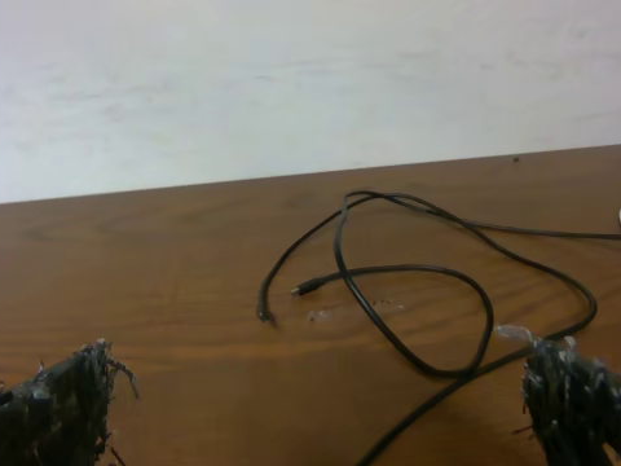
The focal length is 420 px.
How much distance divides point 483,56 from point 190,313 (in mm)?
490

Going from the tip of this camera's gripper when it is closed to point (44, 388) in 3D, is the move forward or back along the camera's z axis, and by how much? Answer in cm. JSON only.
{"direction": "back", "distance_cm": 2.2}

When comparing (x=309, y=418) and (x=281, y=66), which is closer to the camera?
(x=309, y=418)

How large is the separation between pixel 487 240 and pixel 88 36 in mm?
521

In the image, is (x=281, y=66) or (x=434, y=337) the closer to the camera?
(x=434, y=337)

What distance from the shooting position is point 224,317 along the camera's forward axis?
14.32 inches

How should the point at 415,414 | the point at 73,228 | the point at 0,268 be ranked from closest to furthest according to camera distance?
1. the point at 415,414
2. the point at 0,268
3. the point at 73,228

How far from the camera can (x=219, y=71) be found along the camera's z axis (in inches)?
21.20

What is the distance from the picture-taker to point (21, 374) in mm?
322

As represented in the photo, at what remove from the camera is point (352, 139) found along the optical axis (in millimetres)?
598

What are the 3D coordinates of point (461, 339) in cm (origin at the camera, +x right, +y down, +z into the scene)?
(11.6, 8.2, 32.2)

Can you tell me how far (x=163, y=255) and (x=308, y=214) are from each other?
17.5 centimetres

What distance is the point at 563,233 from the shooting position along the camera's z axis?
17.18 inches

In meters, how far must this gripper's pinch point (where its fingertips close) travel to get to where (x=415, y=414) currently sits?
0.21

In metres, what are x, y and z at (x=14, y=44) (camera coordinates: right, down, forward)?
(-0.359, -0.229, 0.502)

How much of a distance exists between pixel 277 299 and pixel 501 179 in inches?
14.18

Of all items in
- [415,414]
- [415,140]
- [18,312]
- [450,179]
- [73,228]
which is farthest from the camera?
[415,140]

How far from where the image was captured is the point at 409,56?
1.800 ft

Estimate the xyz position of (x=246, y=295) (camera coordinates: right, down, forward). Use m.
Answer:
(-0.059, 0.058, 0.388)

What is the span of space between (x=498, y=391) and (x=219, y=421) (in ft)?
0.61

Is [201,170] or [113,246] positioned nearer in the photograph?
[113,246]

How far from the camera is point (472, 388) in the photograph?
284mm

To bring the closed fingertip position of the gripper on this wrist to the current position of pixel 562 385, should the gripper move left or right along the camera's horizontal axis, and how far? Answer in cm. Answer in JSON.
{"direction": "right", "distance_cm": 5.0}

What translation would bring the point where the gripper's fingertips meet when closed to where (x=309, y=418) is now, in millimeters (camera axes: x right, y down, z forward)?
(0, 86, 178)

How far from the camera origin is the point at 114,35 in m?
0.51

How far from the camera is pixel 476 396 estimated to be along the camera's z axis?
0.916 ft

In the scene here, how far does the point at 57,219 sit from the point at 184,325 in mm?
307
